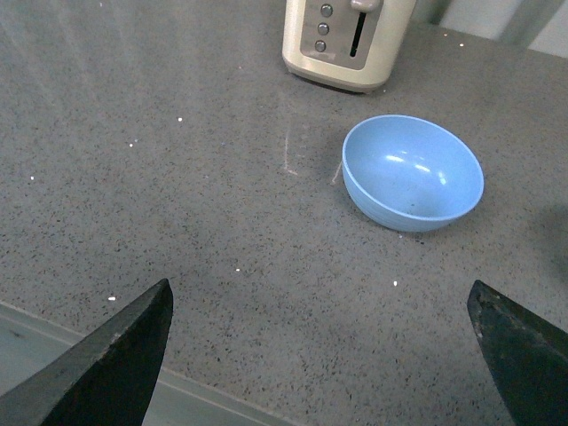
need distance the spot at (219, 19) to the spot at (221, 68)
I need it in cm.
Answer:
14.8
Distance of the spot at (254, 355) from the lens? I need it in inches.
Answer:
10.4
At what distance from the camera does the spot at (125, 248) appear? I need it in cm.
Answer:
31.0
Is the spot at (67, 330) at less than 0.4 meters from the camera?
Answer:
Yep
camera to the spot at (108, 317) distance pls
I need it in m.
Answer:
0.271
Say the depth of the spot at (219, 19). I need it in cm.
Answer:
57.8
